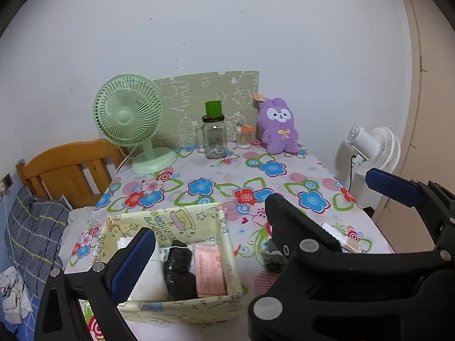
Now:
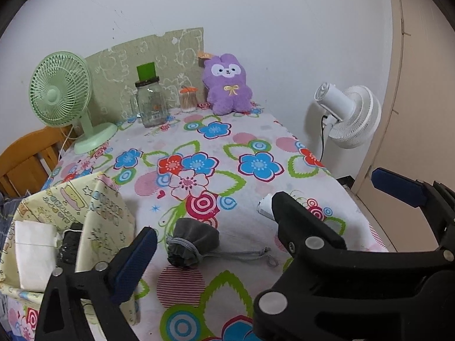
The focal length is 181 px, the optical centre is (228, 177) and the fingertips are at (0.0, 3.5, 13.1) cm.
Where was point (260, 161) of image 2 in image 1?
[313, 198]
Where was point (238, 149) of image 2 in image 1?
[295, 187]
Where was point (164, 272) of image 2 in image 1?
[259, 277]
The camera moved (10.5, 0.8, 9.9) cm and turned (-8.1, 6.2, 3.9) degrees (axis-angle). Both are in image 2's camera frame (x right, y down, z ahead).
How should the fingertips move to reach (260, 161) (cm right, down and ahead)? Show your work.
Same point in image 1: (313, 198)
Lens distortion: too large to triangulate
Estimated depth ≈ 33.1 cm
Right of the camera ≈ 6.0 cm
Down from the camera ≈ -3.0 cm
Offset = (right, down, depth) - fingertips = (6.0, -3.0, 33.1) - (0.0, 3.5, 13.1) = (6.0, -6.5, 20.0) cm
Between the fingers? no
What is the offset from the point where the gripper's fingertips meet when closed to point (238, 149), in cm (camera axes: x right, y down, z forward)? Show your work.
Same point in image 1: (295, 187)
Lens distortion: too large to triangulate
Estimated depth ≈ 36.4 cm
Right of the camera ≈ 1.9 cm
Down from the camera ≈ -5.8 cm
Offset = (right, down, depth) - fingertips = (1.9, -5.8, 36.4) - (0.0, 3.5, 13.1) = (1.9, -9.3, 23.3) cm
Between the fingers? no
